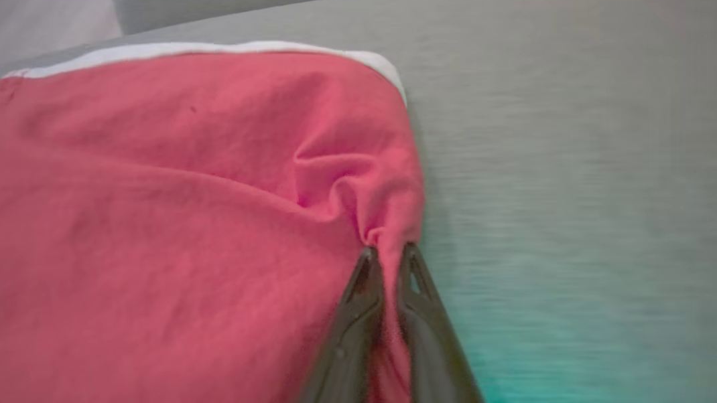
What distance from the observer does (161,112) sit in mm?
183

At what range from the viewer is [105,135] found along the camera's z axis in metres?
0.19

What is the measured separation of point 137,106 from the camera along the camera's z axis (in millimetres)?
187

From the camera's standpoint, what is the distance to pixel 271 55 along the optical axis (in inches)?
8.22

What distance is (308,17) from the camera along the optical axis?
257 millimetres

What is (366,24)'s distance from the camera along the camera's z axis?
9.36 inches
